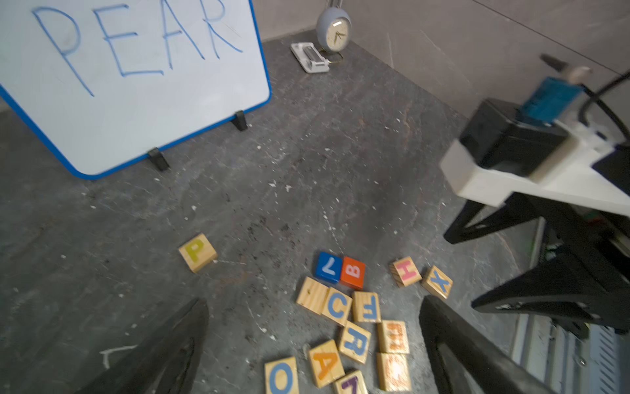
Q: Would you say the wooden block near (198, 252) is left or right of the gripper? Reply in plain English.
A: Left for the wooden block near (198, 252).
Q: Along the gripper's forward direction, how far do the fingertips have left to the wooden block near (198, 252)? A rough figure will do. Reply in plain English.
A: Roughly 5 inches ahead of the tips.
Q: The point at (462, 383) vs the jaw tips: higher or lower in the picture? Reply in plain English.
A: The point at (462, 383) is lower in the picture.
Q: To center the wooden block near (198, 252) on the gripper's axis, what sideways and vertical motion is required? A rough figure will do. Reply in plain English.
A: Shift 5 inches left and 4 inches down.
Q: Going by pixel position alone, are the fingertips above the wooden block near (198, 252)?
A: No.
